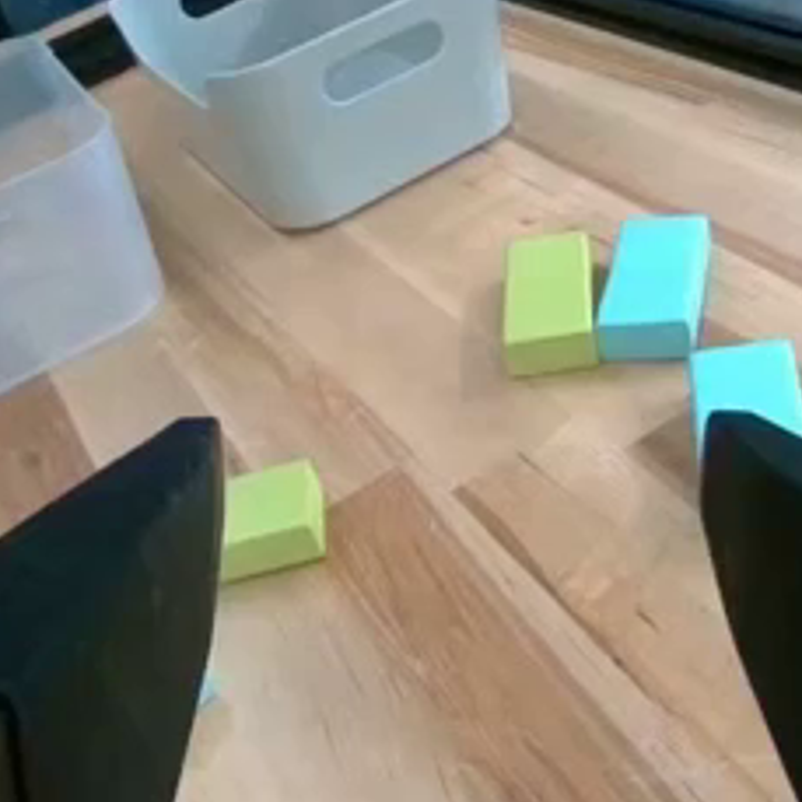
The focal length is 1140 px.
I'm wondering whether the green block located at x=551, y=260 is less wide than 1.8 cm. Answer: No
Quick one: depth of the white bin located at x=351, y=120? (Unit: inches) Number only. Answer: 18.8
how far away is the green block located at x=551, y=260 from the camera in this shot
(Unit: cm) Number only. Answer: 40.1
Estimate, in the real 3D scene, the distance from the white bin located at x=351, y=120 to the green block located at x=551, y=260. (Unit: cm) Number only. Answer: 12.0
